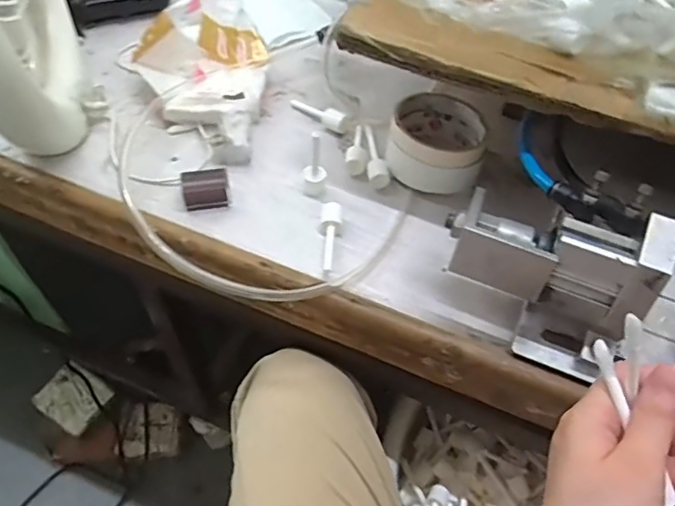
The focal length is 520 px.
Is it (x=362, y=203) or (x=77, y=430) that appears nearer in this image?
(x=362, y=203)

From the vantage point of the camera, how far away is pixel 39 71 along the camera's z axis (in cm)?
43.5

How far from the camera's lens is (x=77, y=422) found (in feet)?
3.153

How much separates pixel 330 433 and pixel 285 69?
1.252ft

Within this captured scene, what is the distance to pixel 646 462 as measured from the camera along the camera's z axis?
230mm

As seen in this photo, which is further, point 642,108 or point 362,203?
point 362,203

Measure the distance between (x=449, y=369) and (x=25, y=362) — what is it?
2.927 feet

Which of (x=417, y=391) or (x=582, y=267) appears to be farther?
(x=417, y=391)

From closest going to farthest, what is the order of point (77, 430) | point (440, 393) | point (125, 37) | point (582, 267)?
point (582, 267), point (440, 393), point (125, 37), point (77, 430)

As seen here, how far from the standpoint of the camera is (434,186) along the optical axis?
46.4cm

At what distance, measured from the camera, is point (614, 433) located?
25.6cm

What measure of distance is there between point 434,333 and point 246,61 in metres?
0.336

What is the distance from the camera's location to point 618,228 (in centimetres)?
33.3

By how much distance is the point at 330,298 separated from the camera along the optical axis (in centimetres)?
39.9

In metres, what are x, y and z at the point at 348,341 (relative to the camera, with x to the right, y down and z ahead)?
(0.009, 0.071, 0.422)

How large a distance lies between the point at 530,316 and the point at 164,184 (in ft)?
1.047

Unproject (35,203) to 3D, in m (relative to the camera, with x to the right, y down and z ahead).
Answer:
(-0.263, -0.043, 0.462)

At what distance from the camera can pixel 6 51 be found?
0.349 m

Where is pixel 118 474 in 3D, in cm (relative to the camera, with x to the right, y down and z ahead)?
(-39.9, 40.6, 96.6)

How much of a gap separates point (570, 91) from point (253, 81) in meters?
0.282

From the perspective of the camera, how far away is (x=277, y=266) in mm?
407

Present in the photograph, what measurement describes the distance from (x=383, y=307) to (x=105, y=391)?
788 mm

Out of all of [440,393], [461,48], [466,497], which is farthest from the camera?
[466,497]
